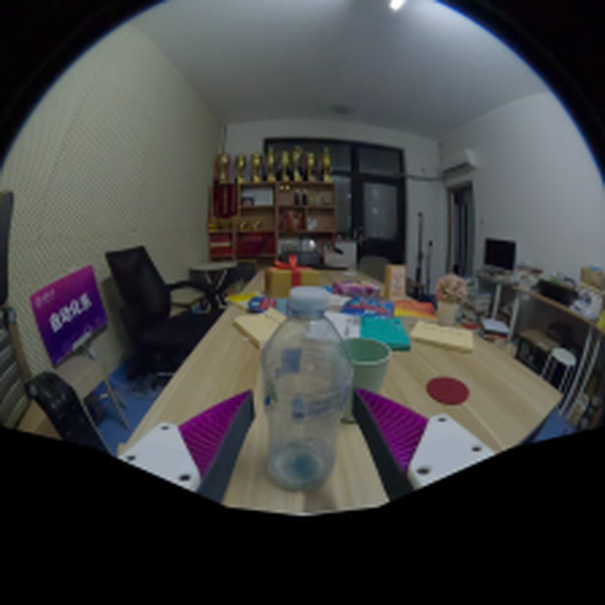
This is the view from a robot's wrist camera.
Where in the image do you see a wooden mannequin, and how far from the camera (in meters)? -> Wooden mannequin not found
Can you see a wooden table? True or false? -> True
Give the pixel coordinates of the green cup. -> x=365, y=355
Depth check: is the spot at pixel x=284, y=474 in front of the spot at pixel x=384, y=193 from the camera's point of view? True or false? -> True
